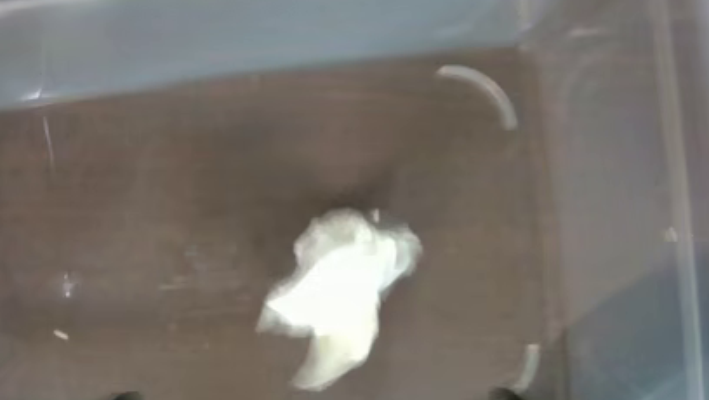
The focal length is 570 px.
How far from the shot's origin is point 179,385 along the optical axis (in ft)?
0.784

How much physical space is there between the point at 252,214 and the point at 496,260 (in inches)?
4.12

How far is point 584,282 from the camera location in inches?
9.48

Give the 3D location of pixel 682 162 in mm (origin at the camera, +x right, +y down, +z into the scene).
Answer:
(136, -15, 242)

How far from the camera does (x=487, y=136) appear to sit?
9.48 inches

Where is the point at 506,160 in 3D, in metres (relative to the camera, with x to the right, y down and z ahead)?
(0.063, -0.016, 0.241)

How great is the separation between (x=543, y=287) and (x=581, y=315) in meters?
0.020

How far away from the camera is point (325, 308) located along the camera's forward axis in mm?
224

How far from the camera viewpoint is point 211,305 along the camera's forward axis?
239mm

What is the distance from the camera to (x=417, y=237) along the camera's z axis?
0.787 ft

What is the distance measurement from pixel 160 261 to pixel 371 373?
0.102 metres

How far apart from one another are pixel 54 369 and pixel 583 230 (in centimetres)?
23.6

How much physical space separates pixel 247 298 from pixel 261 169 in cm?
5.5

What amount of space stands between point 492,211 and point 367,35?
0.291 ft

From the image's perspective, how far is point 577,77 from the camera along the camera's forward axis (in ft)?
0.792

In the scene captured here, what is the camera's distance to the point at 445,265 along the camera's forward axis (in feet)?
0.789

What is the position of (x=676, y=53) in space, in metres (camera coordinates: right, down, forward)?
(0.133, -0.060, 0.242)

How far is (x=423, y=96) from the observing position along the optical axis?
240mm
